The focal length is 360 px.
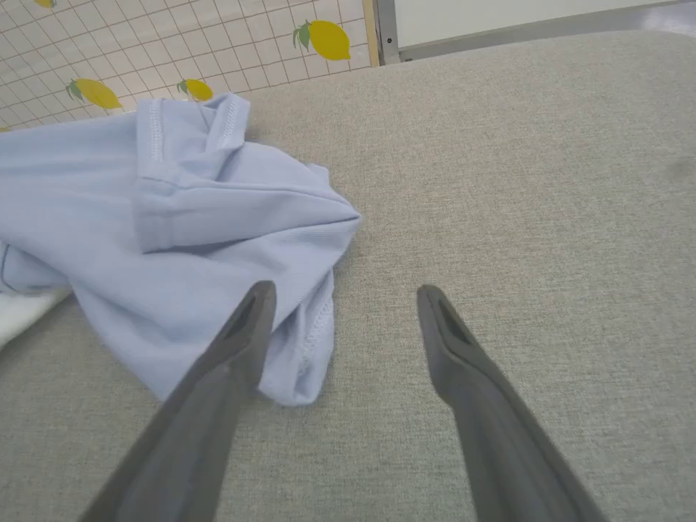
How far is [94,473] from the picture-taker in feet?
0.552

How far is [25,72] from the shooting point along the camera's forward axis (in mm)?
793

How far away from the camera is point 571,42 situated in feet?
1.077

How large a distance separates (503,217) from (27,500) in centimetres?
29.5

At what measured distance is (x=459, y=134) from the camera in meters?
0.262

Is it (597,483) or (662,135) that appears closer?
(597,483)

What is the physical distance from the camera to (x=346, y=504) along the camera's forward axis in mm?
148

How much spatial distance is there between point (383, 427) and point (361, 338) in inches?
1.67

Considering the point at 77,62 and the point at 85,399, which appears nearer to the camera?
the point at 85,399

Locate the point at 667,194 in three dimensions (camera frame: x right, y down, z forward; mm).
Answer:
(184, -38, 208)

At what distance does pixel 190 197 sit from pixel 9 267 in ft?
0.443

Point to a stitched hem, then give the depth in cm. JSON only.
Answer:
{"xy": [304, 355], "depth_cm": 16.6}

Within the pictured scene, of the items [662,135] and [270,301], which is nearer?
[270,301]

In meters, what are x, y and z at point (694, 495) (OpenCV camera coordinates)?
(0.131, 0.089, 0.132)

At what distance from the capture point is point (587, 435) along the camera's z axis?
14.7 cm

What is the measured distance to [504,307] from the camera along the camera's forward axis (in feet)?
0.593

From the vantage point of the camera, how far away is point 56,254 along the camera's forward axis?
0.614 feet

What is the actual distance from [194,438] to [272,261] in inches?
4.61
